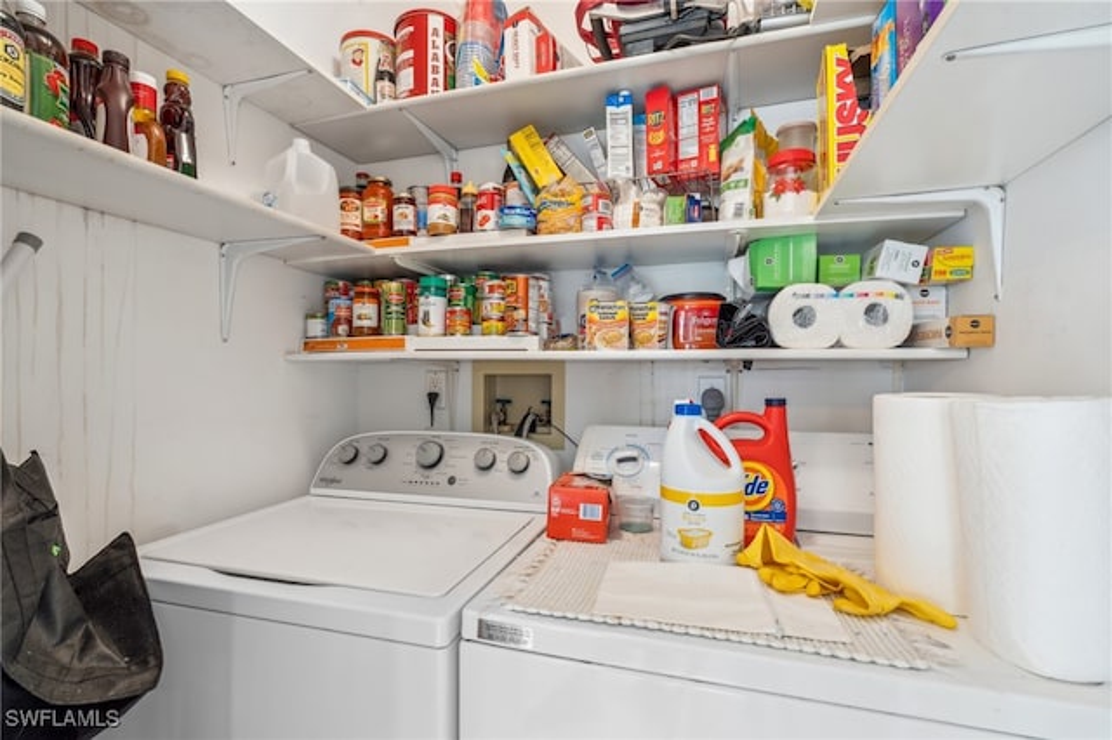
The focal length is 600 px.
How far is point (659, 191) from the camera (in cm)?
115.3
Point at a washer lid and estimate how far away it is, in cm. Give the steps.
Pixel: (348, 544)
Edge pixels: (143, 551), (532, 516)
Apparent span = √((532 − 143)² + (551 − 516)²) = 391 px
Real span ≈ 65.0 cm
Depth = focal length × real span ÷ apparent span = 600 × 65.0 ÷ 391 = 99.7 cm
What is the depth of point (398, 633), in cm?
75.6
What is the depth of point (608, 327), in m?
1.154
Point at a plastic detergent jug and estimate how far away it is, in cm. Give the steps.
Pixel: (699, 490)
Edge pixels: (692, 402), (706, 561)
Apparent span = √((706 − 692)² + (561 − 402)²) = 160 px
Real span ≈ 23.7 cm
Depth = focal length × real span ÷ apparent span = 600 × 23.7 ÷ 160 = 88.9 cm
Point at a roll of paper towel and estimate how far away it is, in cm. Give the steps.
Pixel: (1039, 530)
Edge pixels: (1025, 398), (1053, 676)
Apparent span = √((1053 − 1025)² + (676 − 398)²) = 279 px
Real span ≈ 28.7 cm
Depth = focal length × real span ÷ apparent span = 600 × 28.7 ÷ 279 = 61.7 cm
